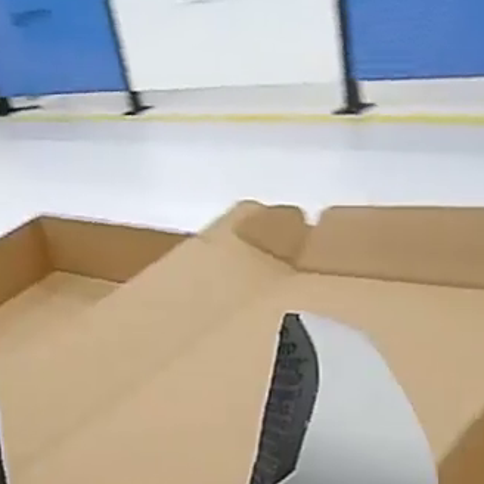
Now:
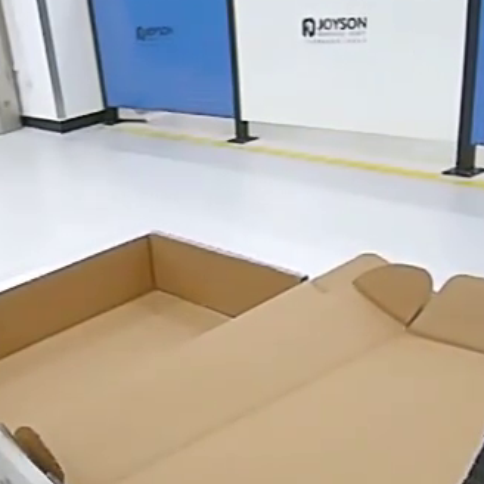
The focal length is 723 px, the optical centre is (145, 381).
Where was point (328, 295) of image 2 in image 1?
[213, 247]
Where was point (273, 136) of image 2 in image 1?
[166, 102]
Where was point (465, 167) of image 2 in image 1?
[354, 104]
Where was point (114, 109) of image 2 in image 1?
[5, 100]
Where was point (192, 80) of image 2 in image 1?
[77, 59]
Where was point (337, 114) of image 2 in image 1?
[226, 72]
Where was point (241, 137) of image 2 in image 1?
[135, 109]
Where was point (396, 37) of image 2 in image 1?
out of view
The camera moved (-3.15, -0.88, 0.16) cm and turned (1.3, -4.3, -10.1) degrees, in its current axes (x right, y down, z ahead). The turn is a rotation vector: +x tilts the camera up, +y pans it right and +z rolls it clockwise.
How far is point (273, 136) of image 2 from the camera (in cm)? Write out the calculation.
In image 1: (166, 102)
Lens distortion: too large to triangulate
Depth by eye ~ 404.0 cm
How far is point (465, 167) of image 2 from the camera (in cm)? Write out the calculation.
In image 1: (354, 104)
Lens distortion: too large to triangulate
Depth by eye ~ 307.6 cm
